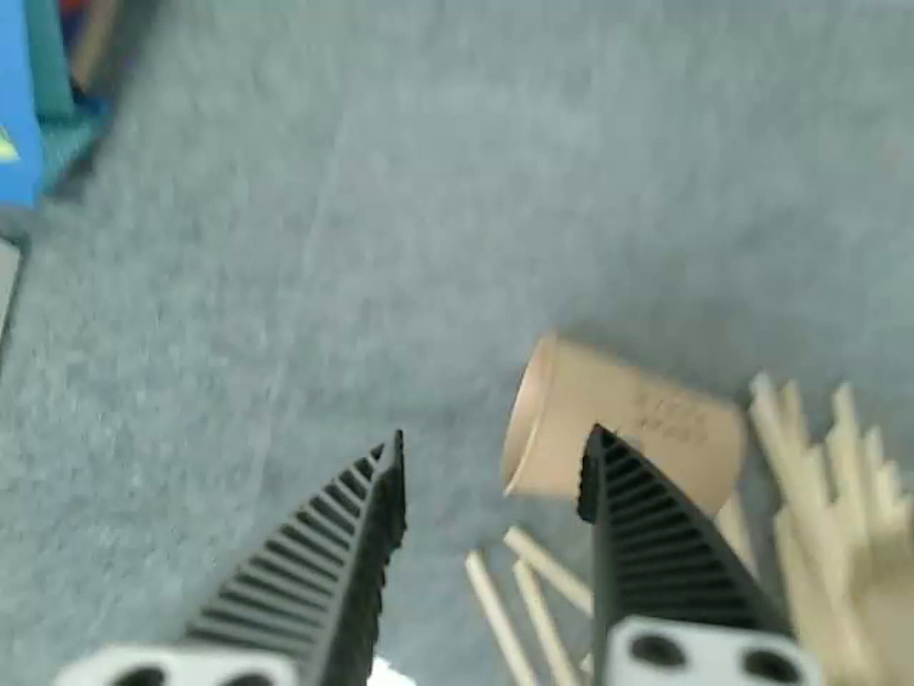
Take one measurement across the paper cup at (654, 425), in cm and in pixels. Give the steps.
True size ≈ 10.4 cm
Opposite edges: (511, 411), (743, 434)
Size in the image = √((743 - 511)² + (434 - 411)²) = 233 px
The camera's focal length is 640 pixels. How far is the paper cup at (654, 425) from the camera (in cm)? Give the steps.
Depth = focal length · true size / size in the image = 640 · 10.4 / 233 = 28.6 cm
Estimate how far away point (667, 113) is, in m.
0.369
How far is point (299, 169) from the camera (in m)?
0.373
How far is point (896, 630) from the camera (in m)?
0.290
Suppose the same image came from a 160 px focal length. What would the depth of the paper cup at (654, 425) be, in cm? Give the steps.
Depth = focal length · true size / size in the image = 160 · 10.4 / 233 = 7.1 cm
